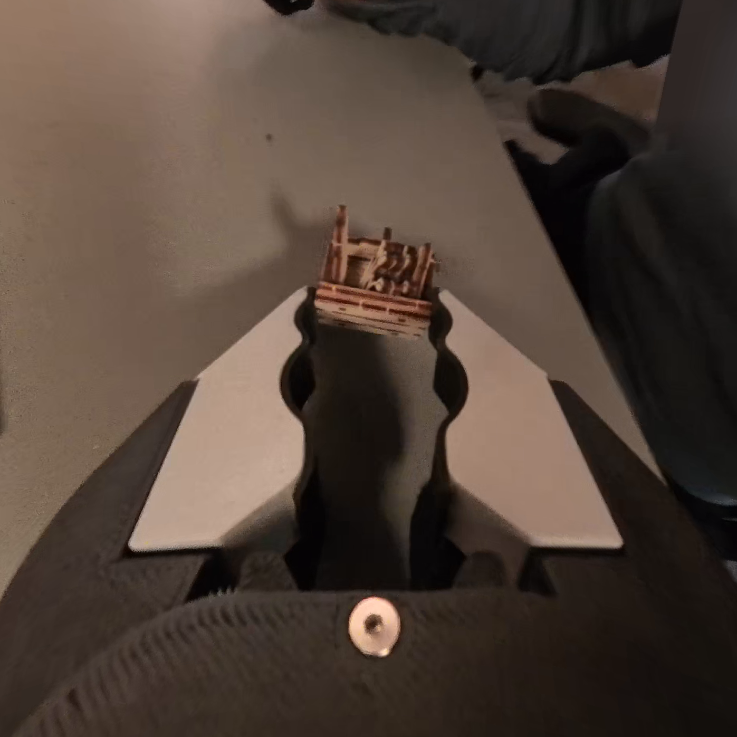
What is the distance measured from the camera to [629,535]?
0.065 m

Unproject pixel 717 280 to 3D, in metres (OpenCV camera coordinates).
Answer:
(0.206, -0.053, 0.242)

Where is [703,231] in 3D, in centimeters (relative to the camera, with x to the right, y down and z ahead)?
(20.0, -8.2, 24.2)

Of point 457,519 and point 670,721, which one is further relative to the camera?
point 457,519

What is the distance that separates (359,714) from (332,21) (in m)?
0.291

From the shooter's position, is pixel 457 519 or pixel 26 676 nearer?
pixel 26 676

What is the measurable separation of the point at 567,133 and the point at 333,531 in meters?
0.522

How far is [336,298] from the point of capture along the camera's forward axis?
12.3 centimetres

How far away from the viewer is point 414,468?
0.528ft

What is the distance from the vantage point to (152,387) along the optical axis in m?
0.133

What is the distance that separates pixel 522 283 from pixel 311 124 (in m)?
0.132

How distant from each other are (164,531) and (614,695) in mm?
61

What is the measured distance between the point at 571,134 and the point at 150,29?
0.462 metres

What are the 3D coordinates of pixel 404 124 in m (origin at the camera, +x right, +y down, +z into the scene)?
(0.020, -0.134, 0.222)

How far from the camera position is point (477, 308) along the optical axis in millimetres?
201

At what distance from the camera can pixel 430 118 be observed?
0.762 feet

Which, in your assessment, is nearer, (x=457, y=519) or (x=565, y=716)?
(x=565, y=716)

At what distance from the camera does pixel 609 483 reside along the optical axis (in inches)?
2.86

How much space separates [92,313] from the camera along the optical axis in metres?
0.132

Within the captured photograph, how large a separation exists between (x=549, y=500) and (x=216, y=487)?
55 mm

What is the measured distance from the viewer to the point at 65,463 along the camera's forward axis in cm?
11.8
